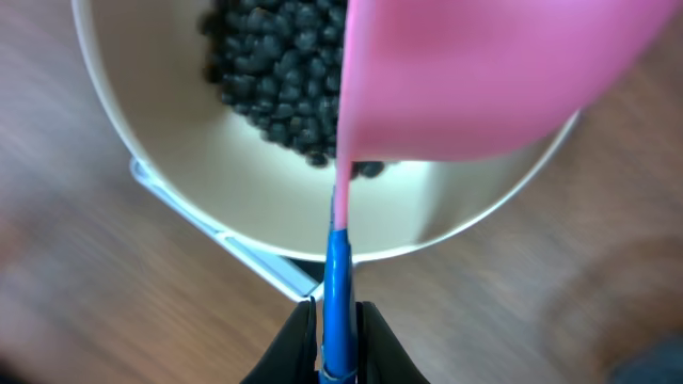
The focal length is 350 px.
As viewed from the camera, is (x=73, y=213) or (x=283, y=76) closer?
(x=283, y=76)

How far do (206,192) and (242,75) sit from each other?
0.062 m

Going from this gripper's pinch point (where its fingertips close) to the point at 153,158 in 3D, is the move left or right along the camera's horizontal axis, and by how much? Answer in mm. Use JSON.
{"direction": "left", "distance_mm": 69}

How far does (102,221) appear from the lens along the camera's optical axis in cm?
26.1

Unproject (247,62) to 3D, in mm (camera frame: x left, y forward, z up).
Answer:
(42, 158, 59)

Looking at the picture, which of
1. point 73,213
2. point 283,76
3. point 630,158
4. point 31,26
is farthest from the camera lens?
point 73,213

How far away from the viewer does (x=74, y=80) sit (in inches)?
9.15

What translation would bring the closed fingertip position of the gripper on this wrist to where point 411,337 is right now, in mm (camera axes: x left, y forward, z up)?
(-54, 160, -73)

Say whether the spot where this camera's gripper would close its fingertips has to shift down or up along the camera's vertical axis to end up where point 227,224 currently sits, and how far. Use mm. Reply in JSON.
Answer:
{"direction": "up", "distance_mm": 22}

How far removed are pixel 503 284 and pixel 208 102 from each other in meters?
0.215

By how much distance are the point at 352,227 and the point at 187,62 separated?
10.7 cm

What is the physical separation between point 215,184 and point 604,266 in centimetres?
24.3

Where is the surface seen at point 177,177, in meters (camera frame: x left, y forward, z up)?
(0.062, 0.133, 0.005)

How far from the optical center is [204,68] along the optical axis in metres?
0.166

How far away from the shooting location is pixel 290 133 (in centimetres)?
17.0

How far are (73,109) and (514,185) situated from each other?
0.279 m

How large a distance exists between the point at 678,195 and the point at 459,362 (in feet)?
0.575

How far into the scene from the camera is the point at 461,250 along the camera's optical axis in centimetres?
23.1

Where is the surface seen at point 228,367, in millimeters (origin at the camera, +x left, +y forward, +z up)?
(90, 285, -146)

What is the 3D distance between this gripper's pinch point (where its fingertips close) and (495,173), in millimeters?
76

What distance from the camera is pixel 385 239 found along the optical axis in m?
0.133

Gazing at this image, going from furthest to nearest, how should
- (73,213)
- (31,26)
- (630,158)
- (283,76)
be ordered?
(73,213) → (31,26) → (630,158) → (283,76)

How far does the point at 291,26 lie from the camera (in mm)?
147

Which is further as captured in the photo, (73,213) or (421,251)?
(73,213)

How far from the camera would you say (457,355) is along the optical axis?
0.254m

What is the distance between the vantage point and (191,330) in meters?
0.279
